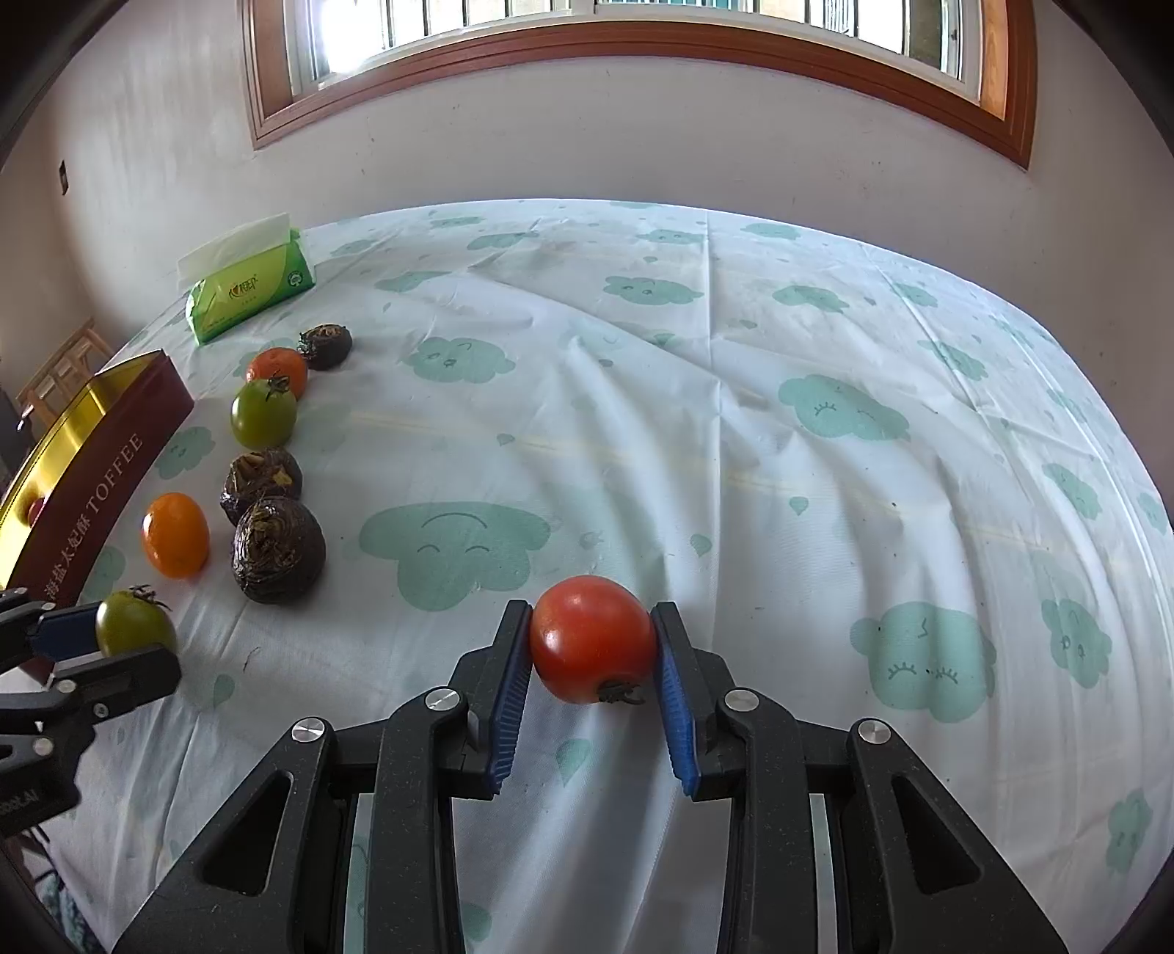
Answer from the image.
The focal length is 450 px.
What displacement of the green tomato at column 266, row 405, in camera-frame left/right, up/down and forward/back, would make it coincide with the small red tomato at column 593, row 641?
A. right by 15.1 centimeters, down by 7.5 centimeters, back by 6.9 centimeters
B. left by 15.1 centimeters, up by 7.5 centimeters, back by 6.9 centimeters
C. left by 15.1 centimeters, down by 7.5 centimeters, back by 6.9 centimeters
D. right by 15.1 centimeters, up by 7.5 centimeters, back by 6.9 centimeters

A.

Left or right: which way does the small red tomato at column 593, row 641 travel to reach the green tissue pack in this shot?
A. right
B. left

B.

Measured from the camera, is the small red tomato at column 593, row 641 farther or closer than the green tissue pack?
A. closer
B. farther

A.

